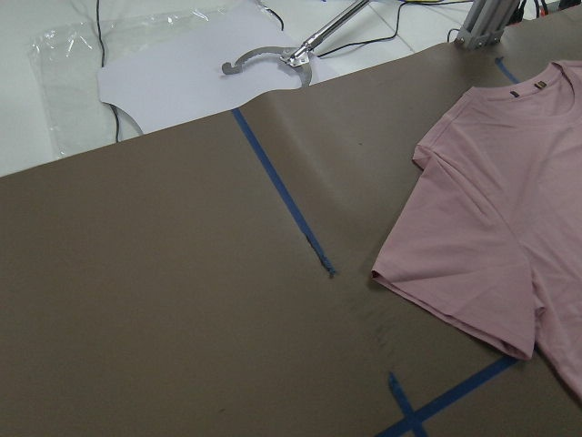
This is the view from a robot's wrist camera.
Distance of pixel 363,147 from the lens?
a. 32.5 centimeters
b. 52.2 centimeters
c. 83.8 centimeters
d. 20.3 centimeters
b
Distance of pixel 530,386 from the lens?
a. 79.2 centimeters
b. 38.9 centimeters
b
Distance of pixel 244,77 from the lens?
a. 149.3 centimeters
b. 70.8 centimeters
b
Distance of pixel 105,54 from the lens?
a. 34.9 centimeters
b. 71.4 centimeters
b
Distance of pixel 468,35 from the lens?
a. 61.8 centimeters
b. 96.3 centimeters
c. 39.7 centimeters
a
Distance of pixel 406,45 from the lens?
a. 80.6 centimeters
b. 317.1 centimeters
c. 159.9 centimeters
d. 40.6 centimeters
a
